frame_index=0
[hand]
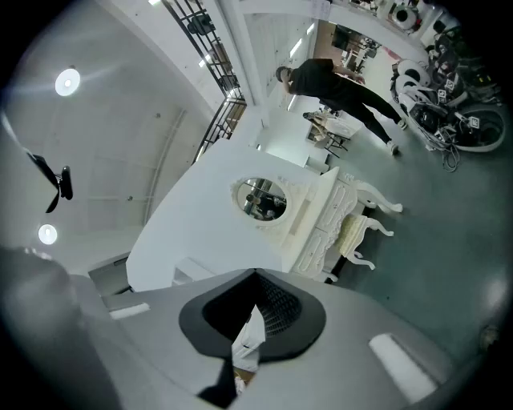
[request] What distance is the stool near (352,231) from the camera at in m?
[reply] 0.82 metres
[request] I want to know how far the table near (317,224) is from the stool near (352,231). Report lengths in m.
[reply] 0.32 metres
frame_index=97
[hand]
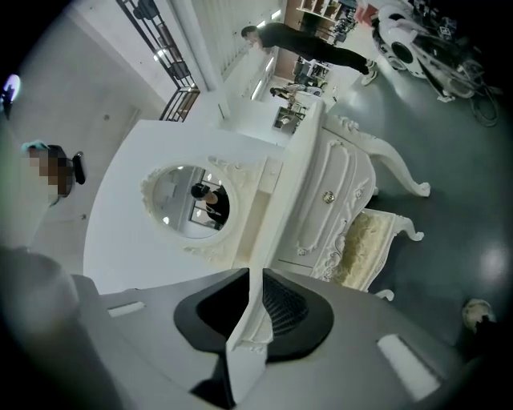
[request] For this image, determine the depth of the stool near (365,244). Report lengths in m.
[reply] 0.34 metres
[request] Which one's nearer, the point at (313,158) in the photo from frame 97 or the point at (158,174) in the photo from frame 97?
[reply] the point at (313,158) in the photo from frame 97
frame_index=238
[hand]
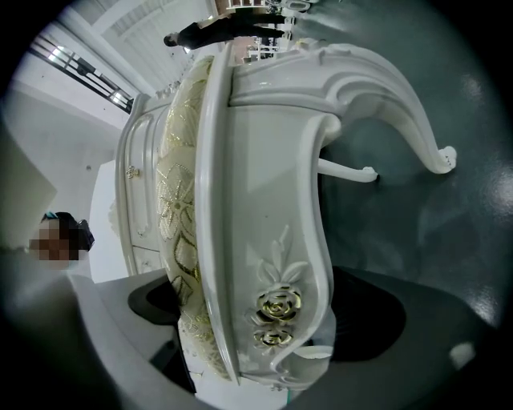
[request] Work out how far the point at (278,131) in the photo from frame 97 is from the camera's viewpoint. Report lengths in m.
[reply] 3.32 metres
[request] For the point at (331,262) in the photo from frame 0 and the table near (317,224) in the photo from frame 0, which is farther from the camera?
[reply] the point at (331,262) in the photo from frame 0
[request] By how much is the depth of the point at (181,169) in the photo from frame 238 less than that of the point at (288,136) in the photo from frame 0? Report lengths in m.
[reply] 3.74 metres
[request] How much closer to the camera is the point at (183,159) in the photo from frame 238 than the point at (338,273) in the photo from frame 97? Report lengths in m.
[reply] 0.33 metres
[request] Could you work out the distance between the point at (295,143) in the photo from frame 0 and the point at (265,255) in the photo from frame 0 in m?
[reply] 3.87 metres
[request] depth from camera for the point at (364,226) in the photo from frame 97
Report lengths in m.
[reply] 0.36 metres
